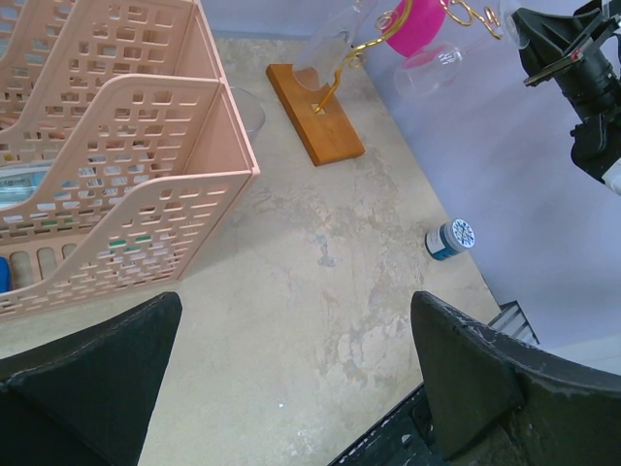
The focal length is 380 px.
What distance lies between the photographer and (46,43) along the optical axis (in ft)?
1.24

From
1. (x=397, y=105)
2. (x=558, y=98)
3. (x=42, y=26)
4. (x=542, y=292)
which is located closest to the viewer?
(x=42, y=26)

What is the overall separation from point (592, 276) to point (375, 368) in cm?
44.8

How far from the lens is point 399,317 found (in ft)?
2.12

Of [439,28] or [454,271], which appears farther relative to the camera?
[454,271]

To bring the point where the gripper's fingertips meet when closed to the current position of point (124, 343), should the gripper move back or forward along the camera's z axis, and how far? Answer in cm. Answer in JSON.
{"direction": "back", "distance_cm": 4.5}

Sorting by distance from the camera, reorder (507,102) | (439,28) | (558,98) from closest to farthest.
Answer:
(439,28) < (558,98) < (507,102)

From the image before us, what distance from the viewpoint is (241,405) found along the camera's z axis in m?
0.47

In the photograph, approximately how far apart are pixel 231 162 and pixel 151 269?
0.18 meters

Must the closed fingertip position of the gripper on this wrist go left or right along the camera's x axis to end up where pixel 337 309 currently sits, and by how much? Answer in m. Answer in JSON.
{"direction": "right", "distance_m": 0.042}

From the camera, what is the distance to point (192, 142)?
0.35m

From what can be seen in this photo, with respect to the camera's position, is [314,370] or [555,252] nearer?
[314,370]

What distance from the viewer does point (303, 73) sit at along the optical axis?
66.6 cm

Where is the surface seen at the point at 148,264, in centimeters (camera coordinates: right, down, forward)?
(-16.9, 2.9, 38.3)

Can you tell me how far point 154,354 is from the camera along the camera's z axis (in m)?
0.12

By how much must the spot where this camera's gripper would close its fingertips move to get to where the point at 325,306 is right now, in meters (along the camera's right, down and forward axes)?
(0.024, 0.083, 0.435)

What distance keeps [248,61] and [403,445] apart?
70.2 cm

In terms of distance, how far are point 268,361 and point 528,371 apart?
1.536ft

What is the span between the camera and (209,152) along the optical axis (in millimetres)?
334

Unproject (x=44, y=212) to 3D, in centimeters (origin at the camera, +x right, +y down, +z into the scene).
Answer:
(-26.9, -2.4, 37.0)

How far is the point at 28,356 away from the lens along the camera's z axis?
8.3 centimetres

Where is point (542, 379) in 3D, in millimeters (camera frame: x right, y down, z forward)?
(40, 25, 66)

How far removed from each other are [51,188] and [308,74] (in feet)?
1.53

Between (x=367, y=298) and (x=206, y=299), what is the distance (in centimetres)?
26.7

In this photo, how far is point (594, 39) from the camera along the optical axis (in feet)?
1.55

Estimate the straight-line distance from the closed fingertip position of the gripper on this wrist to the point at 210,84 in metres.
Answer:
0.21
